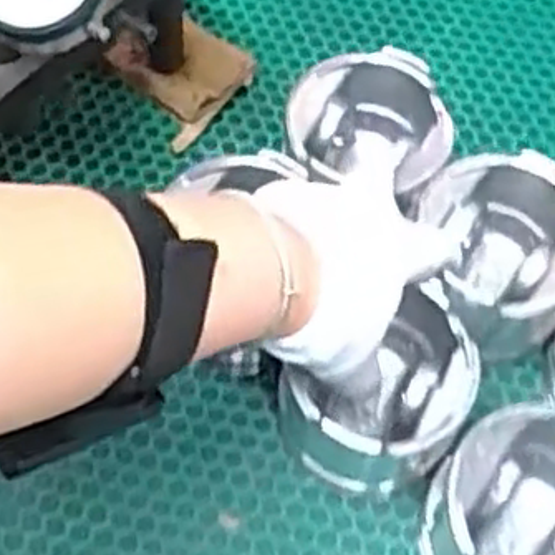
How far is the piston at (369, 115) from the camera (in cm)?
61.6
